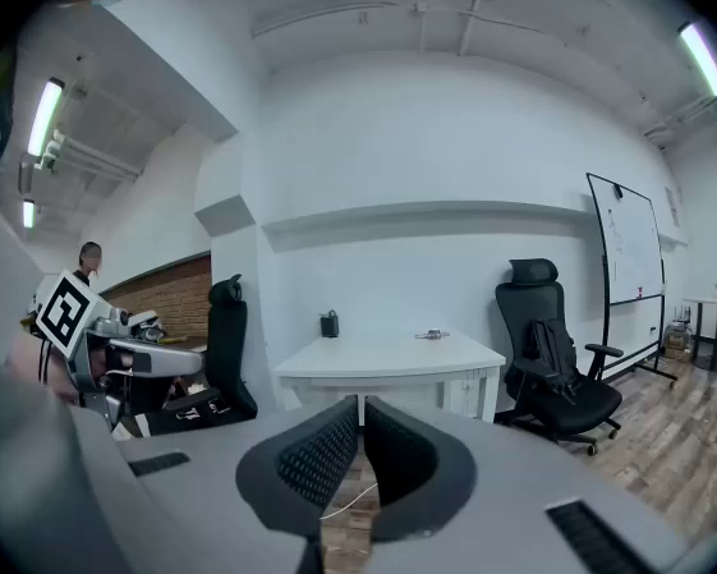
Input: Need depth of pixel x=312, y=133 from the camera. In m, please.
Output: ~1.142 metres
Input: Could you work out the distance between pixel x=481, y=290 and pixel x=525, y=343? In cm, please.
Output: ~43.2 centimetres
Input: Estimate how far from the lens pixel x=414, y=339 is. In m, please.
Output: ~0.953 metres
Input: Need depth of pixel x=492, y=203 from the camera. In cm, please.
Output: ~103.1 centimetres
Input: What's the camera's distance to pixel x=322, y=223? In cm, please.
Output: ~126.3 centimetres
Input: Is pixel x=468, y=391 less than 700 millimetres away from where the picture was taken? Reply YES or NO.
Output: NO
